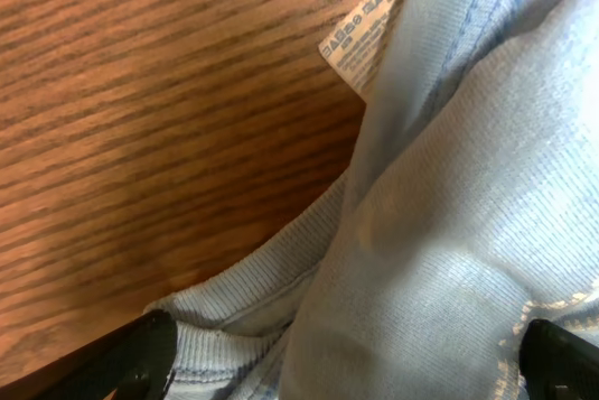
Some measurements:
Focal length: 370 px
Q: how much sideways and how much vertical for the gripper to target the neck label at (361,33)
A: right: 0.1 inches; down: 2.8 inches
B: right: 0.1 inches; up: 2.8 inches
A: B
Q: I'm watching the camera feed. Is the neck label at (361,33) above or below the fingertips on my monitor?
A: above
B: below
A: A
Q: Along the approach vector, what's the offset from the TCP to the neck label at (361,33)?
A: 0.9 inches
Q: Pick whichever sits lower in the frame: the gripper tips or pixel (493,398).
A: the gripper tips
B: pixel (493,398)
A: B
